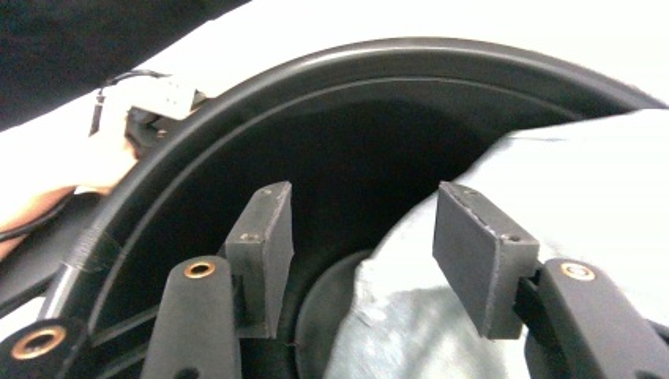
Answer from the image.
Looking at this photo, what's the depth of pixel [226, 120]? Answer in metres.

Roughly 0.144 m.

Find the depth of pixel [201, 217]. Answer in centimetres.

Roughly 16.2 cm.

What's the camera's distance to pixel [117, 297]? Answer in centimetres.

Roughly 13.3 cm.

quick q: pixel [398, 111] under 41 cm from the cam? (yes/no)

Yes.

